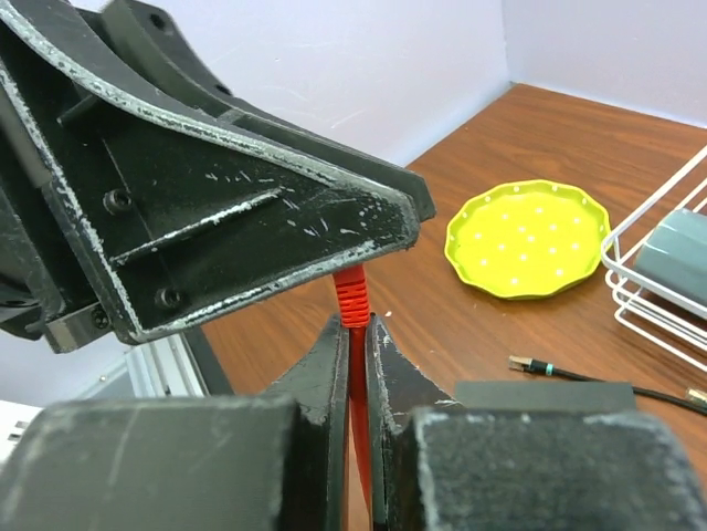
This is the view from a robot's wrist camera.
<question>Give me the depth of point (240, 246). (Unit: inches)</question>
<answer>Roughly 4.7 in</answer>
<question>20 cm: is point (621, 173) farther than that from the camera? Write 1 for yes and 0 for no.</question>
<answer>1</answer>
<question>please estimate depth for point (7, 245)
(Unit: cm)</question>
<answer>Roughly 10.7 cm</answer>
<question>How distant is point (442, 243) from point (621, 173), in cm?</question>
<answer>Roughly 25.4 cm</answer>
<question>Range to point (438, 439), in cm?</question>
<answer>Roughly 3.2 cm</answer>
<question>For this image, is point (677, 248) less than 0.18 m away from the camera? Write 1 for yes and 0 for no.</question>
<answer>0</answer>
